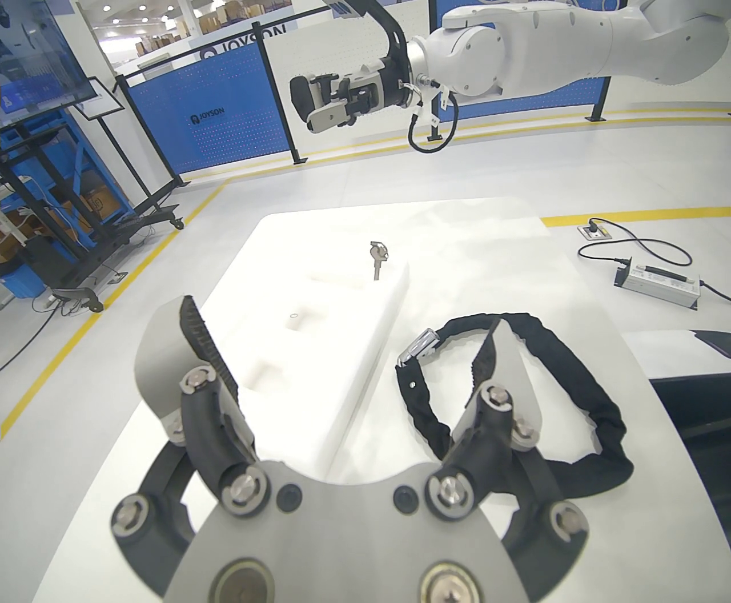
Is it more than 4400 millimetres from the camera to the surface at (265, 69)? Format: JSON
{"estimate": false}

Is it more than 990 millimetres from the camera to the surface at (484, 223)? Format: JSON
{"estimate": false}

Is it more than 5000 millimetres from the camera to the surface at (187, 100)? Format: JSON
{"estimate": false}

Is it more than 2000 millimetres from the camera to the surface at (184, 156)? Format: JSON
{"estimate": true}

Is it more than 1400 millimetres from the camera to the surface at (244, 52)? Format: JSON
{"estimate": true}

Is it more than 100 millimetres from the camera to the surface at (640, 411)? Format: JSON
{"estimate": true}

